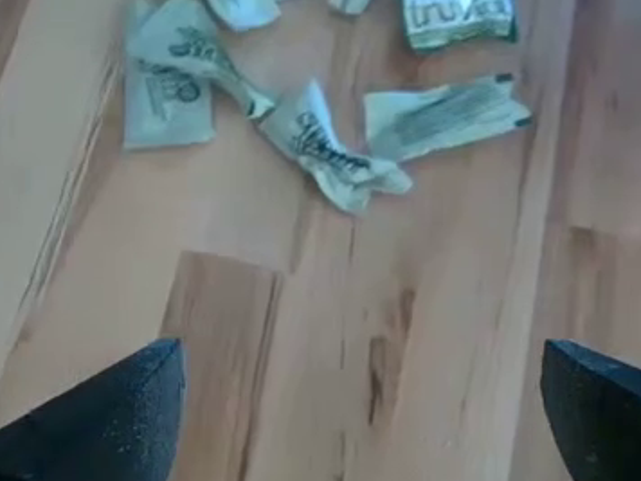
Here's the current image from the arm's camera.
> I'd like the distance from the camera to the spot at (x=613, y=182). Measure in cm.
roughly 23.0 cm
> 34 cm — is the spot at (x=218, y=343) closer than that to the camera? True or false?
true
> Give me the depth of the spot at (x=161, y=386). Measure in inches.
roughly 3.6 in
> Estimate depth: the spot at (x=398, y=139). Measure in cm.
roughly 22.4 cm
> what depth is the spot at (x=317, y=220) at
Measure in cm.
roughly 22.1 cm
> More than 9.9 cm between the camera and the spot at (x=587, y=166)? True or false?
true
